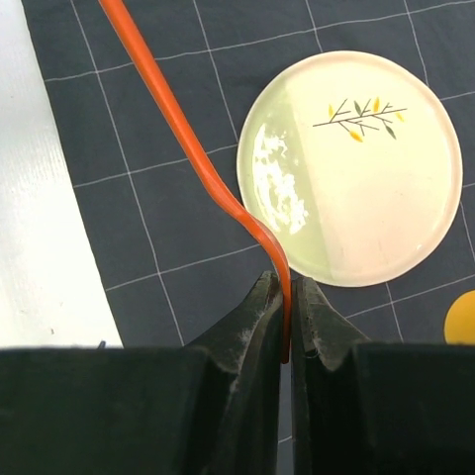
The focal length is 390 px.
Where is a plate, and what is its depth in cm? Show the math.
Location: (350, 157)
Edge pixels: (280, 73), (423, 259)
Span in the image = sqrt((423 - 280)^2 + (259 - 73)^2) = 235 px
True span ≈ 21.1 cm
Depth = focal length * true span / span in the image = 390 * 21.1 / 235 = 35.0 cm
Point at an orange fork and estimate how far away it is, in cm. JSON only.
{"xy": [137, 51], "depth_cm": 12.1}
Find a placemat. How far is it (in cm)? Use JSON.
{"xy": [176, 262], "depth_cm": 32.9}
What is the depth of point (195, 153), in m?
0.124
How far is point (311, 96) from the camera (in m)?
0.345
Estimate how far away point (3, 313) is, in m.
0.307
